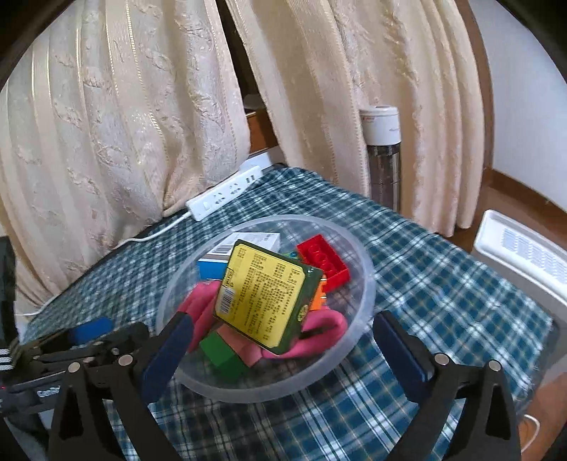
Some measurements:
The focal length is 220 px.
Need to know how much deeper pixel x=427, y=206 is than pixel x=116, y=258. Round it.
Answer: 43 cm
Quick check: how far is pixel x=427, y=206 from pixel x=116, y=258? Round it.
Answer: 121 cm
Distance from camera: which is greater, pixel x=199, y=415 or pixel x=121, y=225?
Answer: pixel x=121, y=225
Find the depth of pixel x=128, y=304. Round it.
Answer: 29 cm
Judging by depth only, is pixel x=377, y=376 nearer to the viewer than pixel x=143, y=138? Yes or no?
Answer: yes
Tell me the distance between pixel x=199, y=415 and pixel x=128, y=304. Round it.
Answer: 24 cm
